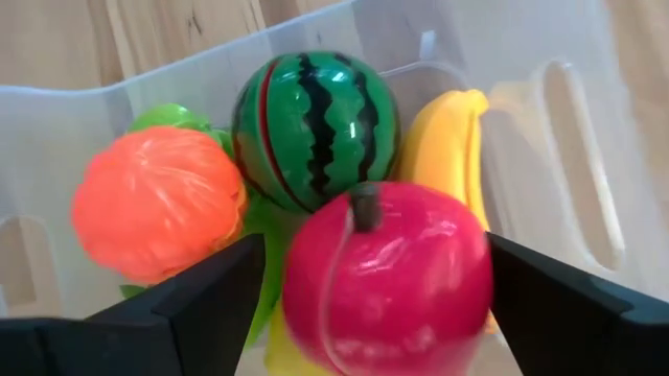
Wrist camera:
- If the robot collected items in top-down order as shown in the photo, which of the red apple-like fruit seen at (x=387, y=277) or the yellow banana seen at (x=450, y=136) would be collected later?
(A) the yellow banana
(B) the red apple-like fruit
- (B)
- False or true: from the camera, it is false that the yellow banana seen at (x=450, y=136) is right of the striped watermelon seen at (x=313, y=124)?
(A) true
(B) false
- (B)
- After the striped watermelon seen at (x=313, y=124) and the yellow banana seen at (x=450, y=136) trade places, the yellow banana seen at (x=450, y=136) ends up on which side of where it started in the image, right or left?
(A) left
(B) right
- (A)
